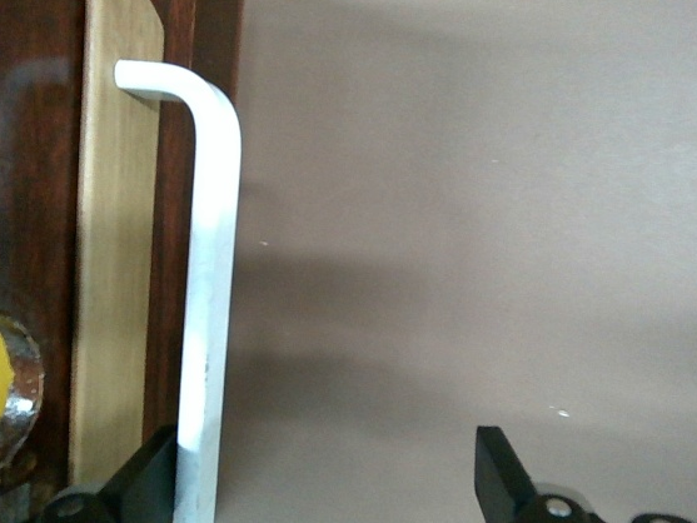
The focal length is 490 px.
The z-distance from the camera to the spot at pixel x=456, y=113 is 256 mm.
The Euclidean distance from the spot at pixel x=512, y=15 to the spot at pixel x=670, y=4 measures 73 mm.
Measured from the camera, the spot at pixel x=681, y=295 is 235 mm away.
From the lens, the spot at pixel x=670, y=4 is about 228 mm away.
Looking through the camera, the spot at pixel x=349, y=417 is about 283 mm away.
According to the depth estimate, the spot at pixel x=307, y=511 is 294 mm from the camera.
